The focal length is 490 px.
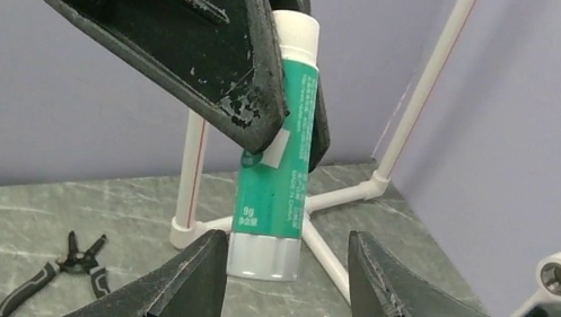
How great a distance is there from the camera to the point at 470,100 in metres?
0.79

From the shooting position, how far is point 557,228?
0.65m

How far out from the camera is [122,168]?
821mm

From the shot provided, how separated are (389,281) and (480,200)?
74.2 cm

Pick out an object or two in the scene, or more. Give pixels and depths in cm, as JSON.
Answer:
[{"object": "cylindrical green plastic glue stick", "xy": [277, 184], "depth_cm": 12.9}]

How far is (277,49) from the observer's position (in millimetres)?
132

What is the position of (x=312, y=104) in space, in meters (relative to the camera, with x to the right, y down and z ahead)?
(0.009, -0.015, 0.138)

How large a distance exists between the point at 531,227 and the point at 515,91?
0.658 ft

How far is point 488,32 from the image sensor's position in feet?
2.49

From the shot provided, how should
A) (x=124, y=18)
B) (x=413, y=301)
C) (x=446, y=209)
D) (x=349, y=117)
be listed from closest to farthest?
1. (x=413, y=301)
2. (x=124, y=18)
3. (x=446, y=209)
4. (x=349, y=117)

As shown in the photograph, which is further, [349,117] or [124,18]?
[349,117]

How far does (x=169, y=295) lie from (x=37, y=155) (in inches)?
29.32

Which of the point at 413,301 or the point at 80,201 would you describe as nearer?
the point at 413,301

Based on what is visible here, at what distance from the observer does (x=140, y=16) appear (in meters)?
0.15

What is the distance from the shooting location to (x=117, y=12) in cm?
15.2

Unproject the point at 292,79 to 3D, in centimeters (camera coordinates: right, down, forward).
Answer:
(0.4, -2.1, 13.5)

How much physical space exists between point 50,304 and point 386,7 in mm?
657

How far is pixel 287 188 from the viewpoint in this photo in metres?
0.13
